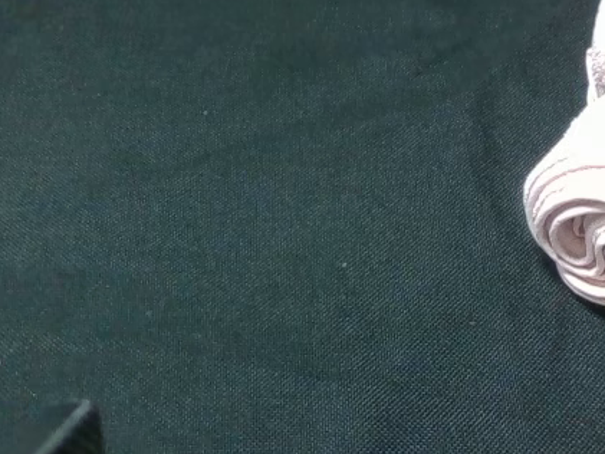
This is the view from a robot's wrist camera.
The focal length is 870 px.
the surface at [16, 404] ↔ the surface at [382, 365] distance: 167 millimeters
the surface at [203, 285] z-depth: 433 millimeters
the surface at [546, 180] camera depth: 390 millimeters
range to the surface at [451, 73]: 509 millimeters
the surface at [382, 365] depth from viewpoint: 402 millimeters
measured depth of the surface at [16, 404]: 401 millimeters
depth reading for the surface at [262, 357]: 408 millimeters
